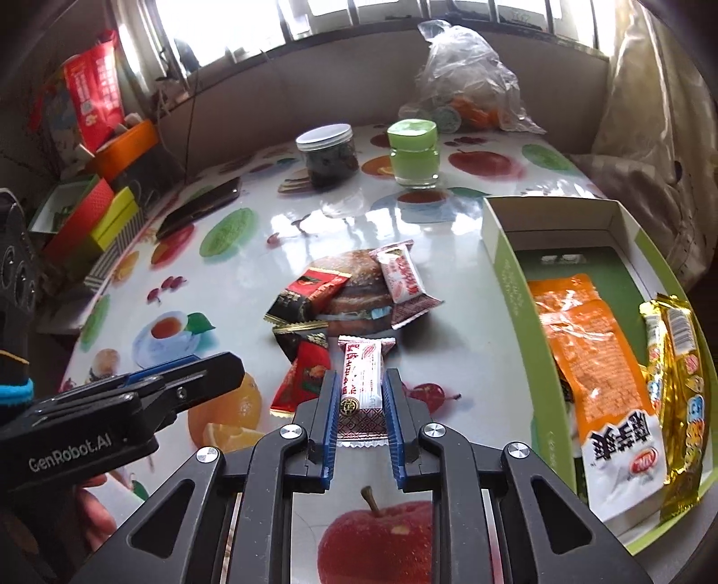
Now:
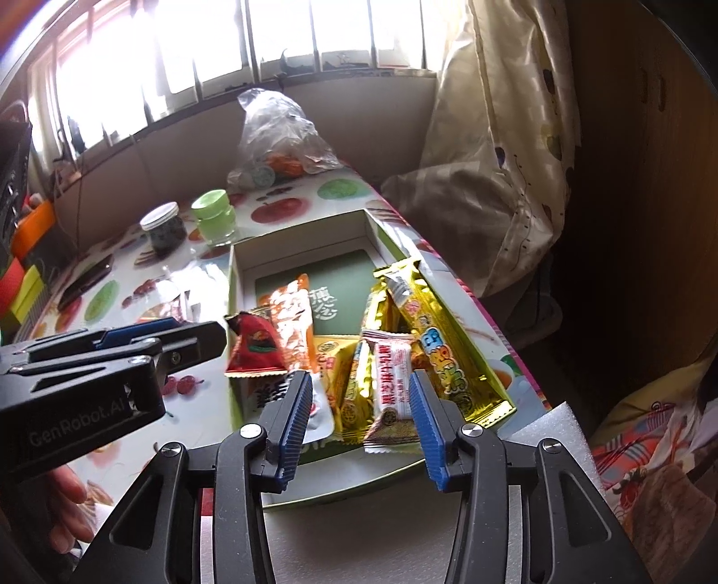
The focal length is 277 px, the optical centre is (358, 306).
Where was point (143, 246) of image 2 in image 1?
[289, 172]
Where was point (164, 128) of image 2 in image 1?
[308, 48]
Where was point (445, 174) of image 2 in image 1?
[624, 171]
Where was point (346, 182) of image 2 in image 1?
[550, 152]
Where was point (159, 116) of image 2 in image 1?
[301, 34]
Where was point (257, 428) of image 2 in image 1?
on the gripper
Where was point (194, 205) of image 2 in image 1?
[392, 131]
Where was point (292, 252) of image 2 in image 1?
[542, 227]
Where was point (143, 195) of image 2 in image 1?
[278, 118]
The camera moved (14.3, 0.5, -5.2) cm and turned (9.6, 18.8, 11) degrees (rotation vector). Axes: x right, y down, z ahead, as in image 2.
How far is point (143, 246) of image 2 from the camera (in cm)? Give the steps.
Match in image 1: (289, 172)
Lens distortion: too large to triangulate
Depth by eye ≈ 38.9 cm
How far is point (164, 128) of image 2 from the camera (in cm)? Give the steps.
Match in image 1: (308, 48)
Lens distortion: too large to triangulate
Depth by eye ≈ 42.2 cm
